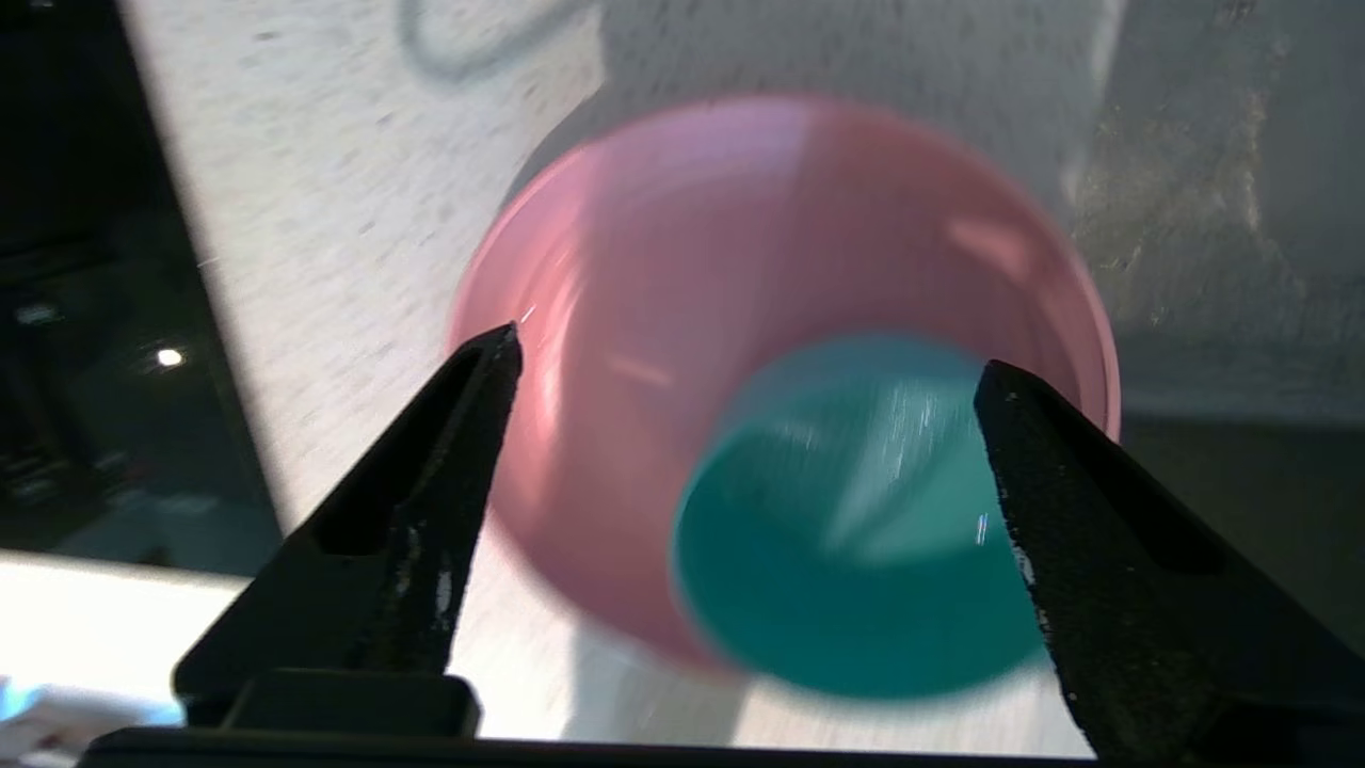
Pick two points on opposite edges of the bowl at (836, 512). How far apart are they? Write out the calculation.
True span: about 10.6 cm
Endpoints: (802, 351), (877, 698)
Span in the image = sqrt((877 - 802)^2 + (698 - 351)^2) = 355 px
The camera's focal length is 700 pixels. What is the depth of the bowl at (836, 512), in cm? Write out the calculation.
Distance from the camera = focal length * true span / span in the image = 700 * 10.6 / 355 = 20.9 cm
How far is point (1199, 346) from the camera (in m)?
0.202
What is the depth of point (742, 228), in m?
0.196
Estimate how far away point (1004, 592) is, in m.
0.210
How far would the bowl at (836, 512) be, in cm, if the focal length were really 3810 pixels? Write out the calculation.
Distance from the camera = focal length * true span / span in the image = 3810 * 10.6 / 355 = 113.8 cm
